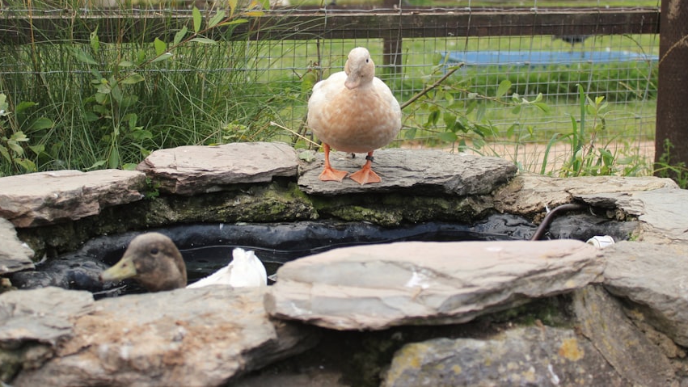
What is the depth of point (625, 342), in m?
2.146
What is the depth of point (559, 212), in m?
3.035
